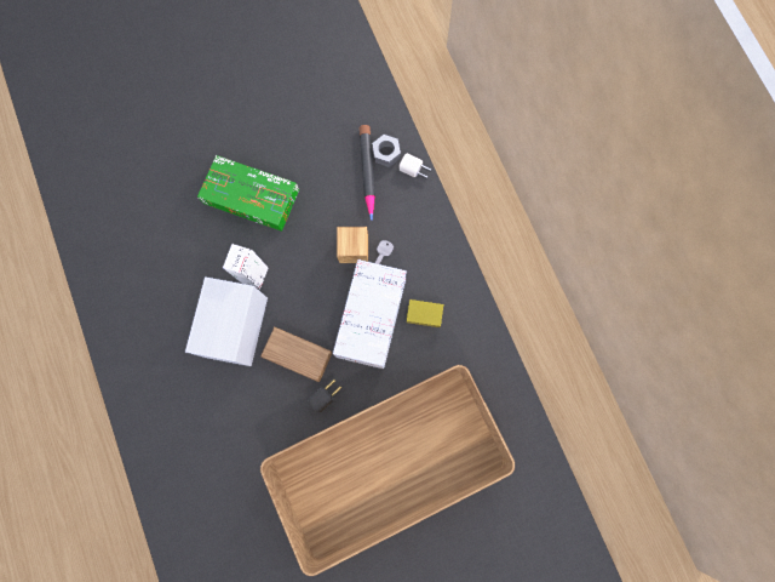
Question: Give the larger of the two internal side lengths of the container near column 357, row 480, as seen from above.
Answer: 0.28 m

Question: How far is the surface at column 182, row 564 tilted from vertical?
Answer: 90°

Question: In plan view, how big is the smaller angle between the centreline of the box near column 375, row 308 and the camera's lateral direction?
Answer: 76°

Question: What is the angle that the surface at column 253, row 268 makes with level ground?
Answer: 90°

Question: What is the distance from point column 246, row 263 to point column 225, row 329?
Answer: 0.09 m

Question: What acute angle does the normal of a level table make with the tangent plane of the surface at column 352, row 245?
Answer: 90°

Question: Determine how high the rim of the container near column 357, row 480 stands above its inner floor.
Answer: 0.08 m

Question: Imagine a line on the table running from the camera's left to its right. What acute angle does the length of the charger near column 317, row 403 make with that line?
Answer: 43°

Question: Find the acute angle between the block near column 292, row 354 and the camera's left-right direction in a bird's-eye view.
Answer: 23°

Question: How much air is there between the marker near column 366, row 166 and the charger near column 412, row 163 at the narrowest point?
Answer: 0.04 m

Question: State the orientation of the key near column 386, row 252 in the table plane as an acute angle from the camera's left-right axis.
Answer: 62°

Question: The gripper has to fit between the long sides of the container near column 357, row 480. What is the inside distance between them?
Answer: 0.14 m

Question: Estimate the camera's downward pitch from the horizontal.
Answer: 78°

